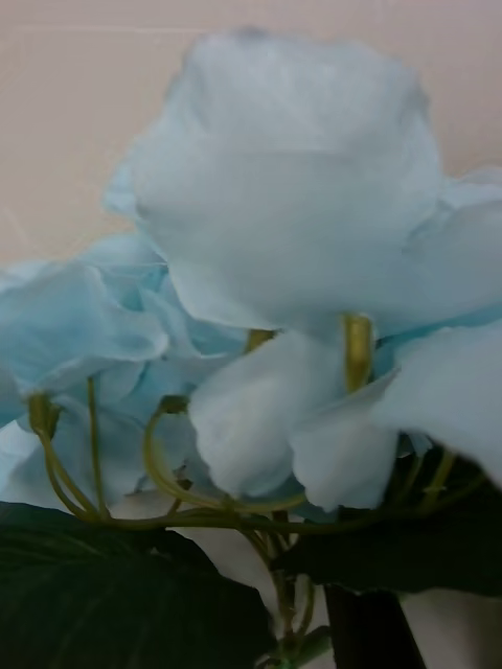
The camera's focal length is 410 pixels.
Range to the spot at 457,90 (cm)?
13.5 centimeters.
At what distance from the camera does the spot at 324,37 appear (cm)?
14.0 centimeters.
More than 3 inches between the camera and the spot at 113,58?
Yes.
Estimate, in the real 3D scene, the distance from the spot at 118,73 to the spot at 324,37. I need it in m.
0.073 meters.
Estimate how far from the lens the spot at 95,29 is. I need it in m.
0.145 meters.
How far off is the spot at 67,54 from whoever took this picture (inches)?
5.7 inches.
